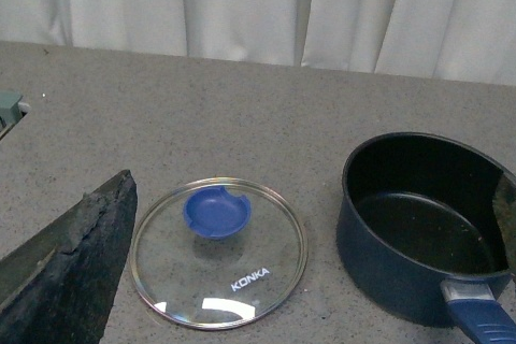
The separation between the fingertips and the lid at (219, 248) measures 34 centimeters.
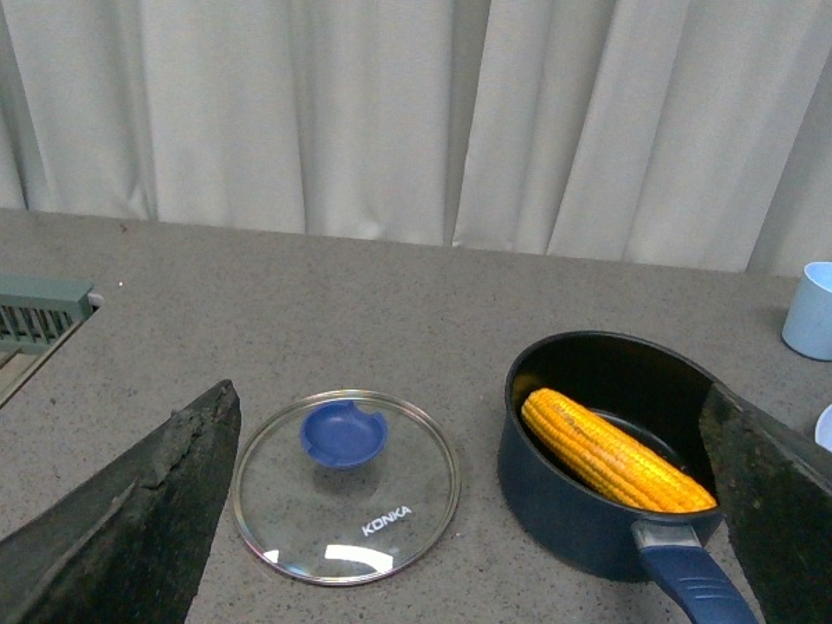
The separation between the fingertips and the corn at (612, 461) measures 31 centimeters.
